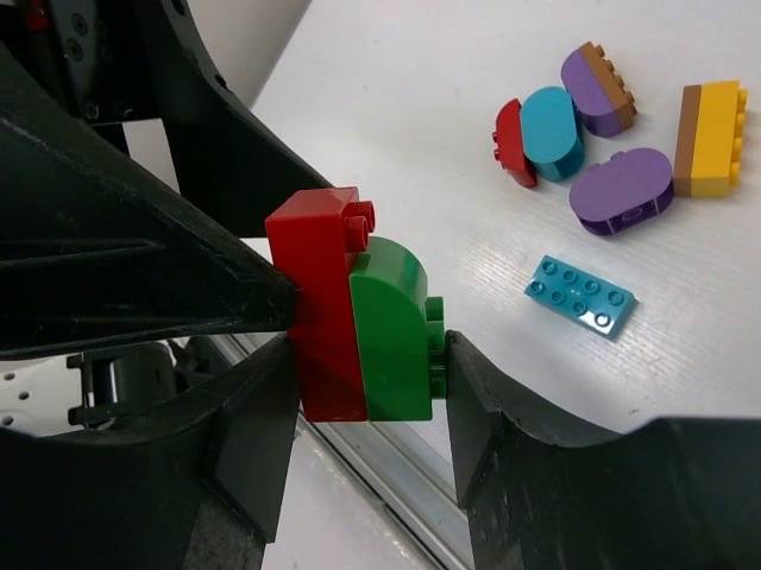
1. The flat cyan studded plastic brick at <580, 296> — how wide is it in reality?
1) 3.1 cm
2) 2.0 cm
1) 3.1 cm
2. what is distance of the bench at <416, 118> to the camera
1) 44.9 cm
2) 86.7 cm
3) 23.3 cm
1) 44.9 cm
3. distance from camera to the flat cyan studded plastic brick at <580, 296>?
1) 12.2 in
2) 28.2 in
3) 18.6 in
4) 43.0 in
1) 12.2 in
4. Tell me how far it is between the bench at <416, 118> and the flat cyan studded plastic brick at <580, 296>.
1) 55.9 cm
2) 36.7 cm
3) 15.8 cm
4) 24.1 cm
4) 24.1 cm
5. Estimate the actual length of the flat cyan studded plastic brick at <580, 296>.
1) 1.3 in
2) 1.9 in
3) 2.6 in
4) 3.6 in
3) 2.6 in
